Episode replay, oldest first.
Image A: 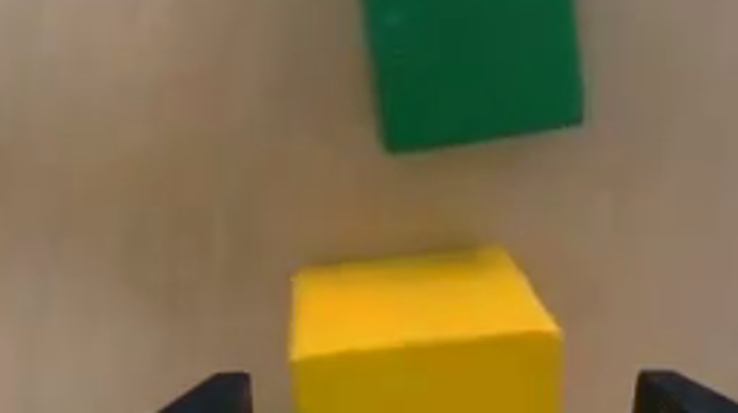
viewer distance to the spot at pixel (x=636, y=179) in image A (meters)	0.12
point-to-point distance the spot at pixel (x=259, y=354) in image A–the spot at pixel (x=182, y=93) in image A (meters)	0.03
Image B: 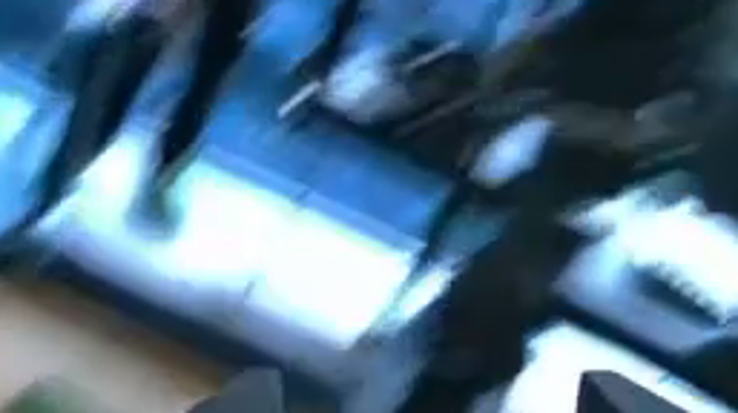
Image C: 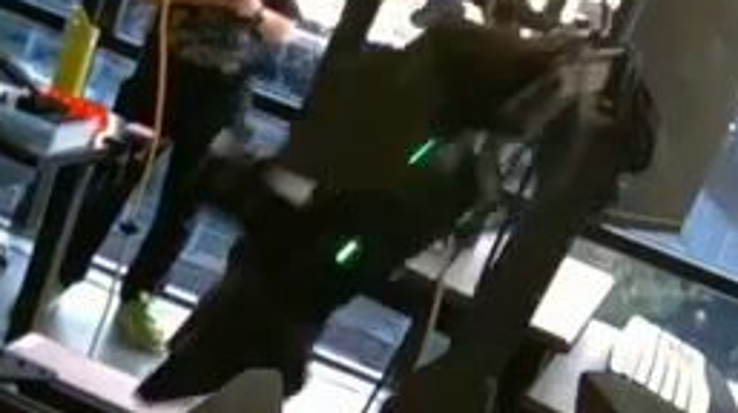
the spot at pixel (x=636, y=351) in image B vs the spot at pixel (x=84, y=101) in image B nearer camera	spot at pixel (x=636, y=351) in image B
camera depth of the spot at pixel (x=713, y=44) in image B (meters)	0.45
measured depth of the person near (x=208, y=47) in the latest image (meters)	2.90
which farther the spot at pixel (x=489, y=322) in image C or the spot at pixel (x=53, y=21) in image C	spot at pixel (x=53, y=21) in image C
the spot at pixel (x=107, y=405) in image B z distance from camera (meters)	0.65
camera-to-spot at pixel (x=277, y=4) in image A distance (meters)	0.11
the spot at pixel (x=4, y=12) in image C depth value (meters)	3.63
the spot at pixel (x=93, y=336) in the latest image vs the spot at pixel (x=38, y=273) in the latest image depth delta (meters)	0.47
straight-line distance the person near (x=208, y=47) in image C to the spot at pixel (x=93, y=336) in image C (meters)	0.99
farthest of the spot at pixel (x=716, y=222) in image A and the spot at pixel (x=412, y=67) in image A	spot at pixel (x=716, y=222) in image A
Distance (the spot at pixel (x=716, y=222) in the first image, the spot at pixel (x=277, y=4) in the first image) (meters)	0.07
